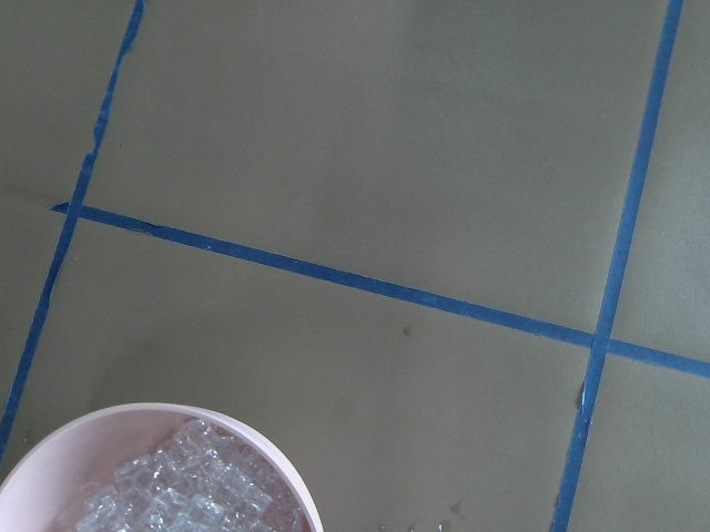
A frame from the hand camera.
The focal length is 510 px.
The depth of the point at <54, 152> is 405mm.
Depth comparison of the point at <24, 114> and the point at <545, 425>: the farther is the point at <24, 114>.
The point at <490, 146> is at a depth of 375mm.
